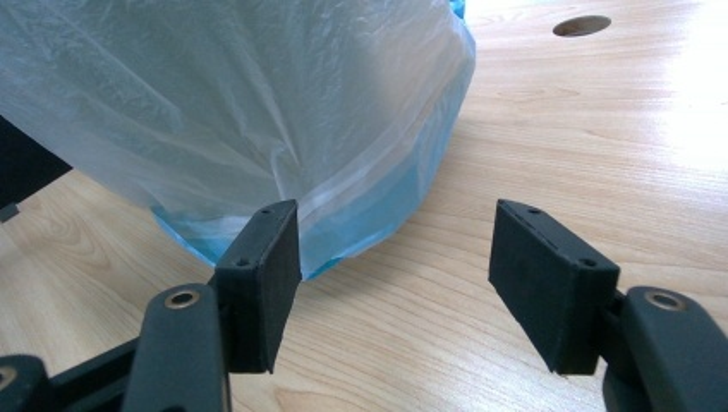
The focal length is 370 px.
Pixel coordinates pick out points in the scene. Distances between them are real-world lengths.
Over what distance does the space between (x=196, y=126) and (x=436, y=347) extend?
0.144m

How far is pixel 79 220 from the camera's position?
38.7 centimetres

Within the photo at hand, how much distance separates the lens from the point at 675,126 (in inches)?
8.83

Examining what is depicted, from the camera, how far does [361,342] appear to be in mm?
183

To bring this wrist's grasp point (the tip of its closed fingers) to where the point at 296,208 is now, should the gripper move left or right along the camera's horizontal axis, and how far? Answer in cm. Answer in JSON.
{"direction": "left", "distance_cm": 2.7}

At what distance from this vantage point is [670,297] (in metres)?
0.066

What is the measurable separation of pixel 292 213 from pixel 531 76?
301 mm

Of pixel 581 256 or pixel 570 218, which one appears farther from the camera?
pixel 570 218

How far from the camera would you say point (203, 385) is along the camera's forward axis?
0.163ft

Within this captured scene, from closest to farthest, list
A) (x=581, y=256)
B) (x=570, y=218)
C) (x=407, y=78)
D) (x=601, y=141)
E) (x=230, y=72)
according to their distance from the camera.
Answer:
(x=581, y=256), (x=230, y=72), (x=407, y=78), (x=570, y=218), (x=601, y=141)

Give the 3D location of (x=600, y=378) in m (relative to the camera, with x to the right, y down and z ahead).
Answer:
(0.090, 0.066, 0.140)

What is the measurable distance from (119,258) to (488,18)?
0.477 metres

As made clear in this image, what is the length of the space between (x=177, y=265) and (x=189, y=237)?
7.8 cm

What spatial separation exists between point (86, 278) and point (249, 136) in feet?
0.785

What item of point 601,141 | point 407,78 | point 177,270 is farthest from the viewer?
point 177,270

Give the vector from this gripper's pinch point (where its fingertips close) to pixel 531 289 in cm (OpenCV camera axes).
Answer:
(2.9, 1.2, -2.9)

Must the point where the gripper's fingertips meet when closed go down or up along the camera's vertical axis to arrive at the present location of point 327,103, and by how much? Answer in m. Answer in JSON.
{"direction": "up", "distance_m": 0.049}

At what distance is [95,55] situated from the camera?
0.450ft

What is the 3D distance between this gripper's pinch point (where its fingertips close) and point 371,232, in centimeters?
7.4

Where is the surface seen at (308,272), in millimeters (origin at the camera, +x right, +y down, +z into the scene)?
(-27, 33, 184)

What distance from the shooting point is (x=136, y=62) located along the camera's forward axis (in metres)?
0.140

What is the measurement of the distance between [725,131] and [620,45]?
0.144 metres

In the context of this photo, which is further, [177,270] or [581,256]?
[177,270]

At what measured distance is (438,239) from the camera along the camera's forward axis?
0.216 meters

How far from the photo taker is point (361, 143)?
169 mm

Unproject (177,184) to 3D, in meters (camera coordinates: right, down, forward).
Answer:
(-0.092, -0.010, 0.184)

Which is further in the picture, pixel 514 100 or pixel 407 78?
pixel 514 100
